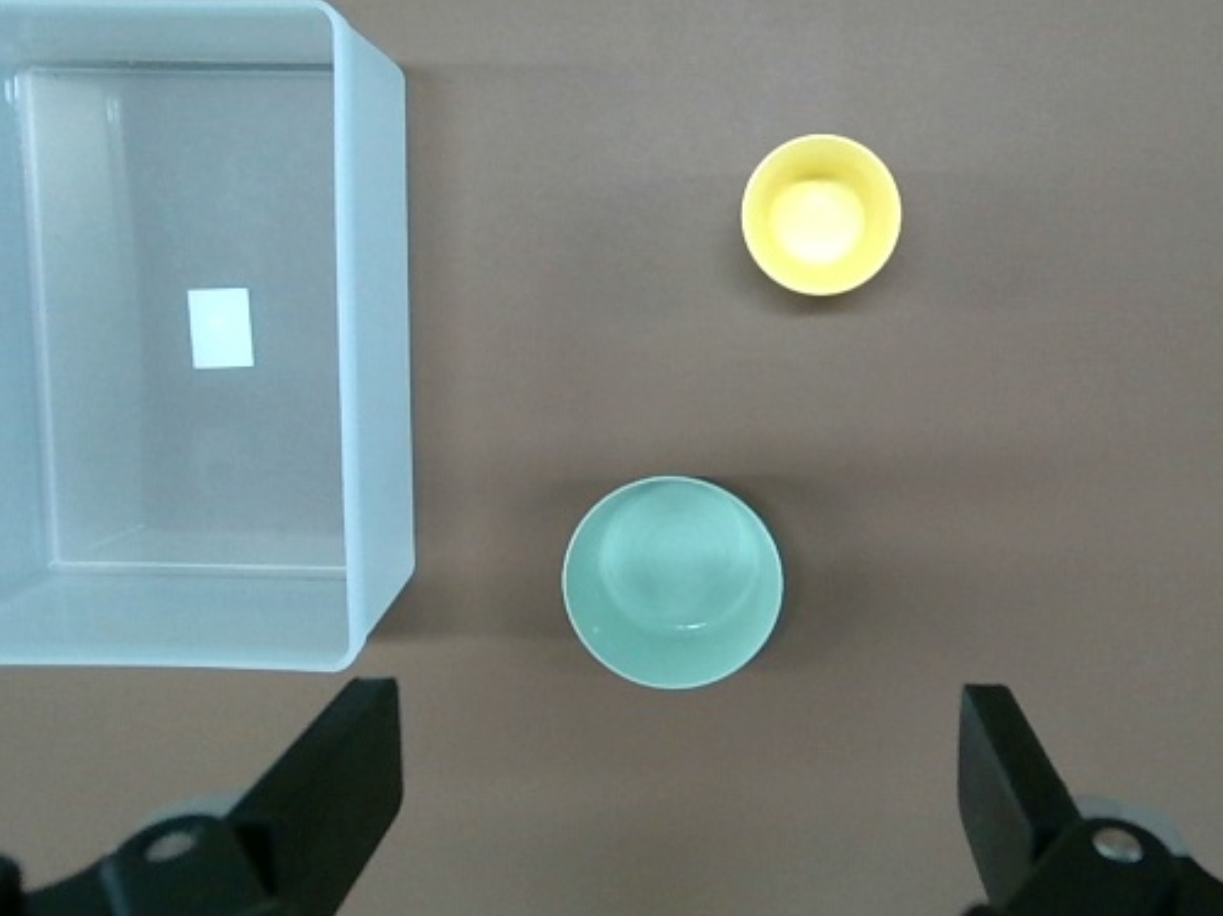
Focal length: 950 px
Can you tell me if the bowl at (x=672, y=580) is narrow enough for a gripper that opens to 50 mm? Return a boolean. False
When the bowl at (x=672, y=580) is moved to the cup, is the motion up or down in the image? Up
